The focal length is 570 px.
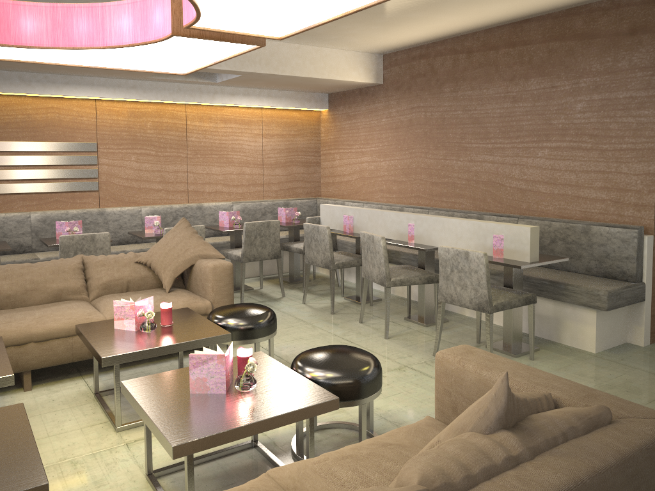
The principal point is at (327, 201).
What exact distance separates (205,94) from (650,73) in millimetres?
4349

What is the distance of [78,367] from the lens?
12.0ft

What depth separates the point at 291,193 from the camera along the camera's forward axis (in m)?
7.23

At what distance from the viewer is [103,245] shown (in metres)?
4.56

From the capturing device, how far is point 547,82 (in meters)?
4.62

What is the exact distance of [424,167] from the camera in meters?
5.85

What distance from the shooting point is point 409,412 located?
2.98 metres

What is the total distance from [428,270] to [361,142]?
2.51 meters

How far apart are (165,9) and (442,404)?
2.06m

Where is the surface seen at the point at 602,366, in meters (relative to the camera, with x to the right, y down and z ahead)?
(1.76, 1.06, 3.61)

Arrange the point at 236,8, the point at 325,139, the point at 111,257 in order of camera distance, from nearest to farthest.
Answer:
1. the point at 236,8
2. the point at 111,257
3. the point at 325,139

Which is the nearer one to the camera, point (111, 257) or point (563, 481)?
point (563, 481)

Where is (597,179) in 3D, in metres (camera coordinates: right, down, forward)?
(2.05, -0.16, 4.30)

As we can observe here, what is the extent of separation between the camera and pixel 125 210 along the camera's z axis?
593 centimetres

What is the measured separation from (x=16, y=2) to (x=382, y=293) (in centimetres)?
400

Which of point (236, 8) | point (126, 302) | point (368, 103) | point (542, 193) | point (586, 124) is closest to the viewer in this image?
point (236, 8)

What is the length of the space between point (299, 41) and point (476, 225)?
2.68 metres

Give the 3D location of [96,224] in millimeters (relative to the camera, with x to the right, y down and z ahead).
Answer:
(-2352, 242, 5768)

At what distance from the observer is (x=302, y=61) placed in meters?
5.74

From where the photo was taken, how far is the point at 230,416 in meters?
2.03

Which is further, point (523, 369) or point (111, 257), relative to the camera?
point (111, 257)

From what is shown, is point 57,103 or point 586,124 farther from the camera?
point 57,103

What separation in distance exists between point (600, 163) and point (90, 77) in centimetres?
474
